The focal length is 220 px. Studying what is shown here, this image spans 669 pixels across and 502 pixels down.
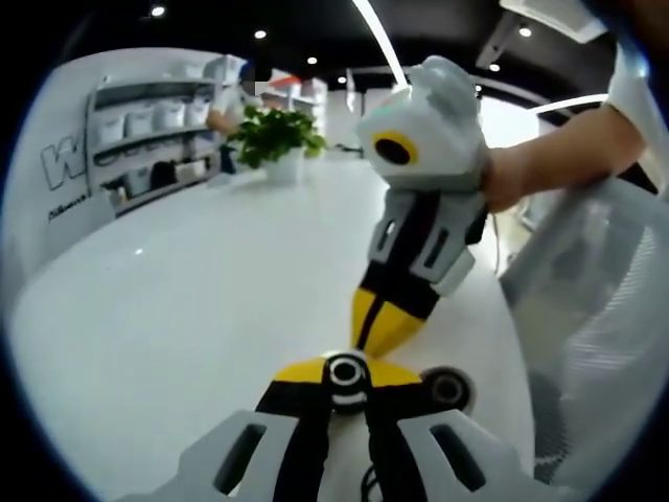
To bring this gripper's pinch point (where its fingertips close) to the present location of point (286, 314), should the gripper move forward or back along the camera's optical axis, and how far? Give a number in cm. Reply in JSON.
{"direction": "forward", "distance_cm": 7.3}

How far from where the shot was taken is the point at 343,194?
0.588 m

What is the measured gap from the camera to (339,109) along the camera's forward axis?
13.665ft

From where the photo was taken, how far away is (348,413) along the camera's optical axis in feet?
0.360

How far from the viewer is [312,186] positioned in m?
0.685

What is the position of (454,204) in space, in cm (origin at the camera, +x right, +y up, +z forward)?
(7.1, 3.3, 12.5)

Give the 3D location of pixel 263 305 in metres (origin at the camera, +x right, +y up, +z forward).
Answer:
(-0.073, -0.047, 0.197)

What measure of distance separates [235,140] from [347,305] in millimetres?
727

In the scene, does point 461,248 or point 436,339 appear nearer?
point 461,248

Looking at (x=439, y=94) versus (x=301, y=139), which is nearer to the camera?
(x=439, y=94)

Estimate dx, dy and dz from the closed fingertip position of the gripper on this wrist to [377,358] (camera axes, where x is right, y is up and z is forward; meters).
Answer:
(0.021, -0.009, 0.019)

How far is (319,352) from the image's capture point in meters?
0.152

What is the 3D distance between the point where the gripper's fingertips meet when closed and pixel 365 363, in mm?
11

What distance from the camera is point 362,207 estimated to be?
1.558 ft

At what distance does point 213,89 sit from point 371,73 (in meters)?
3.727

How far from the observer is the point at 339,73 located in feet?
11.661

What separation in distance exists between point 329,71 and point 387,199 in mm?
5174

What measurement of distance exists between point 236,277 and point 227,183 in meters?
0.799

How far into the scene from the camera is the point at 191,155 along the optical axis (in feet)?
6.826

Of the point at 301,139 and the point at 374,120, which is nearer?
the point at 374,120

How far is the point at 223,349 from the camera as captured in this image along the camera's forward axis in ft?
0.483

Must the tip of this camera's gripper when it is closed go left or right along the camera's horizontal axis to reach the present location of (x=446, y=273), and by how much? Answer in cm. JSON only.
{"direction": "right", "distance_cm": 5.6}

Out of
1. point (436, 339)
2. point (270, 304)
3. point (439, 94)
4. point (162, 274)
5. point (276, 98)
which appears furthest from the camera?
point (276, 98)

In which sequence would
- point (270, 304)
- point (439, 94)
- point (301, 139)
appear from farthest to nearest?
point (301, 139)
point (270, 304)
point (439, 94)

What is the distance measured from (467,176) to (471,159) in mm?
10

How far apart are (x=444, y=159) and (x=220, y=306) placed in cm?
22.1

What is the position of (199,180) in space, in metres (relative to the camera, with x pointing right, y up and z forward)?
(-1.660, 0.885, 2.100)
